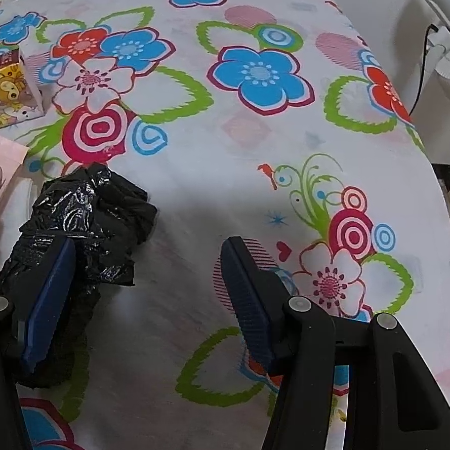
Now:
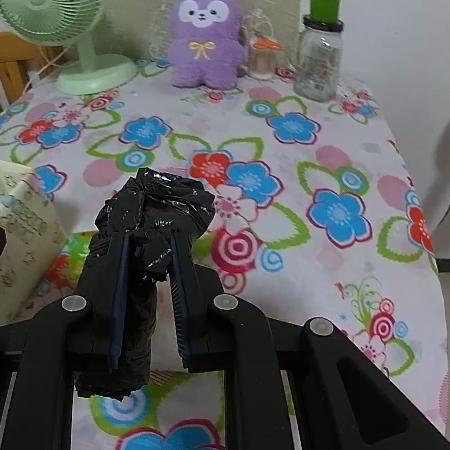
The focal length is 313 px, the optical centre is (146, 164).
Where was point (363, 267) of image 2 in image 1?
[304, 139]
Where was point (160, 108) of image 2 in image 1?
[39, 3]
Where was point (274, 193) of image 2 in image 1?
[161, 56]
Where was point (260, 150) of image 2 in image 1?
[148, 17]
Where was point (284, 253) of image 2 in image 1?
[170, 126]
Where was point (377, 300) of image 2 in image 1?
[337, 189]
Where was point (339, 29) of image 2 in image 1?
out of view
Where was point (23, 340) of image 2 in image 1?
on the gripper
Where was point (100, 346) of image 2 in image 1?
on the gripper
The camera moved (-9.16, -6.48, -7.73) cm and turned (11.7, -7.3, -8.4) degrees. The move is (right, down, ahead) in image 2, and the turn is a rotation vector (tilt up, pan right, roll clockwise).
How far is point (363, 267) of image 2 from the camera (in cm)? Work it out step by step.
In image 1: (304, 139)
Lens distortion: too large to triangulate
Depth ≈ 23.8 cm
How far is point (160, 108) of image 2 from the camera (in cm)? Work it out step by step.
In image 1: (39, 3)
Lens distortion: too large to triangulate
Depth ≈ 50.6 cm
